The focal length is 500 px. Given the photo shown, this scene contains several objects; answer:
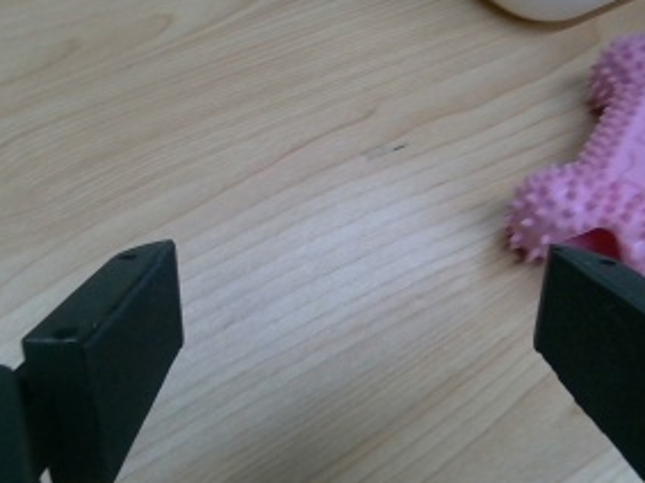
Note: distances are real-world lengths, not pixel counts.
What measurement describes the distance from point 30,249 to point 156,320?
0.325 ft

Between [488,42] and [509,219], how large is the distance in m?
0.108

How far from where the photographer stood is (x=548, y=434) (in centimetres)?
14.2

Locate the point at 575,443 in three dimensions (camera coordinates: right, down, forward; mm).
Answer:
(72, 58, 142)

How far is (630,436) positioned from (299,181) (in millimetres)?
131

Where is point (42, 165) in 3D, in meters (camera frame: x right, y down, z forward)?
(-0.101, -0.027, 0.175)

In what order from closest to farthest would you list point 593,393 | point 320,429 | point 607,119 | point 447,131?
point 593,393 < point 320,429 < point 607,119 < point 447,131

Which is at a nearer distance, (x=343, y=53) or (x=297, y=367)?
(x=297, y=367)

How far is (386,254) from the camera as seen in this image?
0.169m

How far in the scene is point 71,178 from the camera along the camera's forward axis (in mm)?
173

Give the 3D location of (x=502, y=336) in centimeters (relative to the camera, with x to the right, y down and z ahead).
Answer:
(5.7, 3.0, 15.7)

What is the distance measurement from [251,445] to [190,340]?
0.118 ft

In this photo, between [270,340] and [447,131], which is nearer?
[270,340]

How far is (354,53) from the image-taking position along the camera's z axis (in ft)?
0.724

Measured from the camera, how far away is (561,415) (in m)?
0.146

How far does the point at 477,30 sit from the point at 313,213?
133 mm

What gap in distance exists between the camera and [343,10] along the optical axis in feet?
0.774

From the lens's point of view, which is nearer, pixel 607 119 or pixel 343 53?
pixel 607 119

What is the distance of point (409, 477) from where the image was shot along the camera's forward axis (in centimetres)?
13.4

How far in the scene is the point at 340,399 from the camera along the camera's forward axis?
0.469ft

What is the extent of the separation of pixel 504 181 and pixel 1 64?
207 mm

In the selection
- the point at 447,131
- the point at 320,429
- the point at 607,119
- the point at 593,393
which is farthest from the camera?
the point at 447,131

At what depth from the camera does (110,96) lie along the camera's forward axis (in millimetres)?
195
